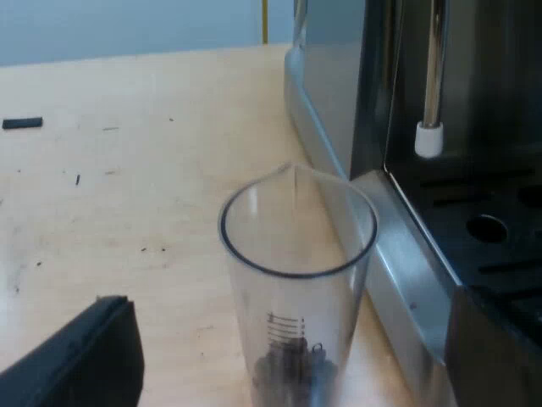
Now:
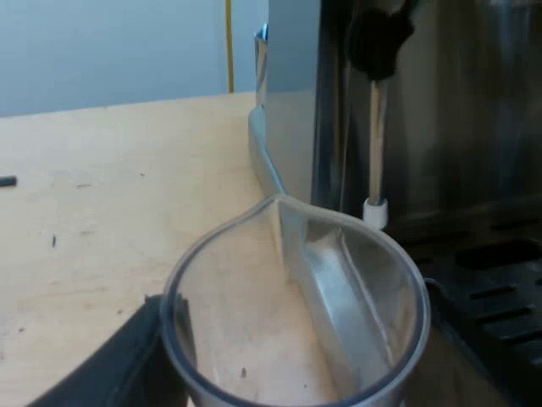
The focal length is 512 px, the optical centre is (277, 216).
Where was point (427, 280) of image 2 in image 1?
[484, 217]
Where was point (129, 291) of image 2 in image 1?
[154, 230]
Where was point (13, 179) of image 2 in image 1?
[40, 121]
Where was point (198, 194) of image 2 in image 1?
[230, 140]
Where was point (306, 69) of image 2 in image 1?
out of view
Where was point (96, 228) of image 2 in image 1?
[122, 169]
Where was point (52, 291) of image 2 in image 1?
[74, 227]
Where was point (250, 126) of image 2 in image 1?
[287, 68]
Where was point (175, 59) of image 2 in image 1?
[210, 27]
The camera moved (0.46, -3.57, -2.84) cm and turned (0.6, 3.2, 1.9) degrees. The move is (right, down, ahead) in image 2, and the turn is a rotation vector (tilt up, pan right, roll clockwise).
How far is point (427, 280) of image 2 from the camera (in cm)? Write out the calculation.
Match in image 1: (484, 217)
Lens distortion: small
Without the rotation = (484, 217) rotated by (-0.6, -3.2, -1.9) degrees = (451, 216)
Disparity in y = 216 - 280 = -64 px
Pixels from centre = 216 - 216 = 0 px
Depth = (focal length * move down - pixels from centre * move ahead) / disparity = (512 * (-3.57) - 0 * (-2.84)) / (-64) = (-1827.84 - 0) / (-64) = -1827.84 / (-64) = 28.6 cm
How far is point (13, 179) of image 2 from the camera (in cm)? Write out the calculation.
Match in image 1: (40, 121)
Lens distortion: small
Without the rotation = (40, 121) rotated by (-0.6, -3.2, -1.9) degrees = (2, 133)
Disparity in y = 133 - 179 = -46 px
Pixels from centre = 133 - 216 = -83 px
Depth = (focal length * move down - pixels from centre * move ahead) / disparity = (512 * (-3.57) - (-83) * (-2.84)) / (-46) = (-1827.84 - 235.72) / (-46) = -2063.56 / (-46) = 44.9 cm
